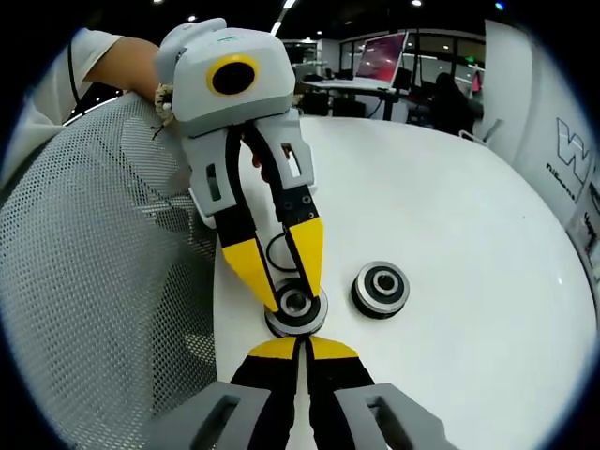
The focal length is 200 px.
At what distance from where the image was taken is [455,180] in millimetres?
284

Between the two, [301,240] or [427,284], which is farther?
[427,284]

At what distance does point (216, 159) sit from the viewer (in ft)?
0.362

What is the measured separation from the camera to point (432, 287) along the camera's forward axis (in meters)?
0.146

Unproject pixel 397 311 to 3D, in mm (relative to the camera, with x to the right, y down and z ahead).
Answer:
(68, 52, 123)

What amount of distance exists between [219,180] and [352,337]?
13.5cm

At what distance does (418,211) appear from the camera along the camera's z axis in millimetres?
214

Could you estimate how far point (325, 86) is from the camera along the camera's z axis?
1.499 feet

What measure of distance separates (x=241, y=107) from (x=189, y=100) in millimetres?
32

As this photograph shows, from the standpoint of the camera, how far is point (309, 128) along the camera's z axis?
1.338 feet

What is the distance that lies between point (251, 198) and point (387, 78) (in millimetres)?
613

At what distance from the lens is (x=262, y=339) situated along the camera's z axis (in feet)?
0.403

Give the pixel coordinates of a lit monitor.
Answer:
(380, 58)

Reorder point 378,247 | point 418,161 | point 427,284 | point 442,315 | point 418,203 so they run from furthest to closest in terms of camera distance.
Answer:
point 418,161
point 418,203
point 378,247
point 427,284
point 442,315

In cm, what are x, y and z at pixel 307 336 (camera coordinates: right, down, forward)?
(0.3, 6.2, 11.5)

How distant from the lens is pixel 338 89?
18.55 inches

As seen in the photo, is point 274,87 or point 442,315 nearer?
point 274,87

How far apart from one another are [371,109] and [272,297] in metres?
2.370
